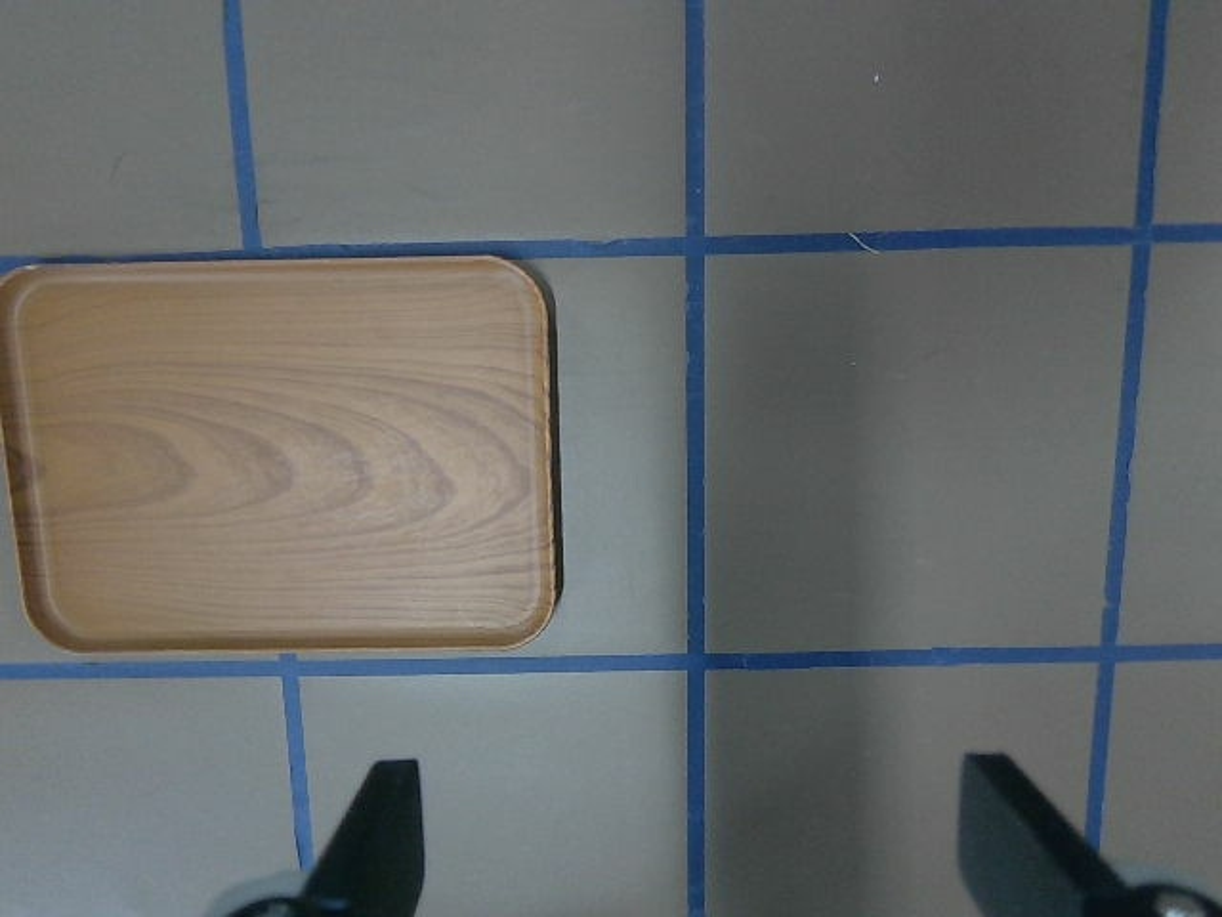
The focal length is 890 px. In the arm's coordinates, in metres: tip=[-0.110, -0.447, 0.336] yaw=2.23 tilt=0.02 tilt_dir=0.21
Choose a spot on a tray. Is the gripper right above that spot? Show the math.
Tray: at (264, 453)
Where the gripper would land: (646, 484)
Gap right in the image ≈ -0.217 m
Gap up in the image ≈ 0.022 m
Image right, in the arm's axes = (cos(yaw), sin(yaw)) = (cos(2.23), sin(2.23)) = (-0.612, 0.790)
Image up, in the arm's axes = (-sin(yaw), cos(yaw)) = (-0.790, -0.612)
Move = gap right * image right + gap up * image up = -0.217 * (-0.612, 0.790) + 0.022 * (-0.790, -0.612) = (0.115, -0.185) m
Target = tip + move = (-0.110, -0.447) + (0.115, -0.185) = (0.005, -0.632) m
Length of the move = sqrt(0.115^2 + (-0.185)^2) = 0.218 m
Lined up (within 0.02 m)? 0.218 >= 0.02, so no
